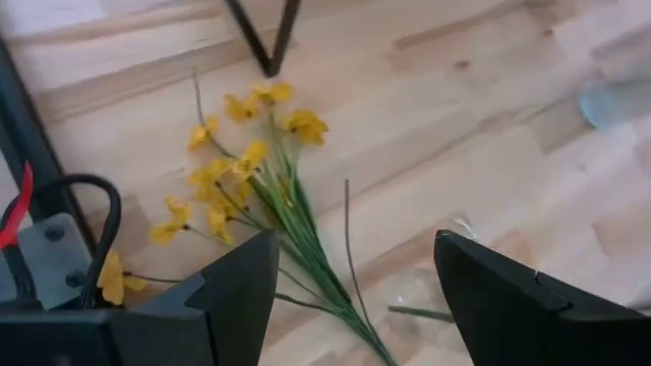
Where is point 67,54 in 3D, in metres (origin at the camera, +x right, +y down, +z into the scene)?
(-0.198, -0.101, 0.247)

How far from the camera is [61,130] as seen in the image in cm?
23.7

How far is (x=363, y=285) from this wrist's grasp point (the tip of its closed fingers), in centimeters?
18.1

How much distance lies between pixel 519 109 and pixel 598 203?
14.0cm

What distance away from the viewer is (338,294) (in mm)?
266

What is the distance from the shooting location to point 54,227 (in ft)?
0.675

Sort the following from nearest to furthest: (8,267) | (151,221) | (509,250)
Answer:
(8,267) → (151,221) → (509,250)

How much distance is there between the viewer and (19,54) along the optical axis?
0.239m

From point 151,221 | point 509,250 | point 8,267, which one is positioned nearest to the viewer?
point 8,267

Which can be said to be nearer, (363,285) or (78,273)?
(78,273)

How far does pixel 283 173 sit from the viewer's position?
0.898ft

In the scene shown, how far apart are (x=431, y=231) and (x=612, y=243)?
227 millimetres

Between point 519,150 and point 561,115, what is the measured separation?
0.270 feet

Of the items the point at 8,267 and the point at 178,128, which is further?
the point at 178,128

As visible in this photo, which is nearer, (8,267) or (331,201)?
(8,267)

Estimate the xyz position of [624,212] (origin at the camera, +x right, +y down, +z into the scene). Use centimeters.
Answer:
(33.8, 3.0, 37.2)

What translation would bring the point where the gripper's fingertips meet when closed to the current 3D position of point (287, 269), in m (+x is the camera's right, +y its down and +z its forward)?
(-0.043, 0.047, 0.153)

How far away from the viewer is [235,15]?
11.36 inches

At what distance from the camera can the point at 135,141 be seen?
0.818 ft

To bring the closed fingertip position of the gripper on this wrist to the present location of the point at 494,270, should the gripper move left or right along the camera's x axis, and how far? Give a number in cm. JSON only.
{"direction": "right", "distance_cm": 2.8}

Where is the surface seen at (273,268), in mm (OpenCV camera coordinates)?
(-16, 24, 97)

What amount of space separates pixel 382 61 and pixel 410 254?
186mm

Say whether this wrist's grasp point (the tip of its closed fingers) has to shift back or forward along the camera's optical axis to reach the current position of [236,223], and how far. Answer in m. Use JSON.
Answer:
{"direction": "forward", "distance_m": 0.148}

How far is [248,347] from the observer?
0.079 m

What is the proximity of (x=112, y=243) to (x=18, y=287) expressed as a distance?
50mm

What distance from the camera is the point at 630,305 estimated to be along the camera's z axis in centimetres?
35.1

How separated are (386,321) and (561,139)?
0.286 m
